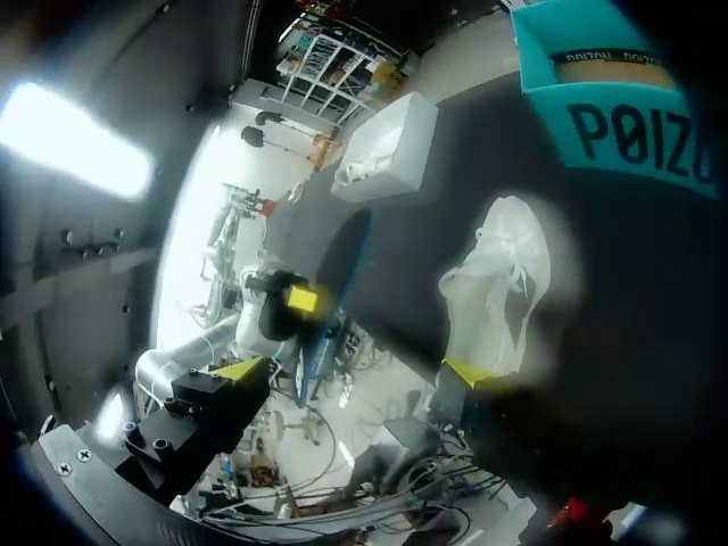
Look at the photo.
Measured from the camera, the closer of the point at (487, 170) and the point at (430, 87) is the point at (487, 170).
Relative to the camera, the point at (289, 317) sits at a depth of 0.35 meters.
The camera's distance to the point at (354, 114) comes out to 4.02 meters.
Relative to the camera, the point at (553, 254) sits at a depth of 0.25 meters.
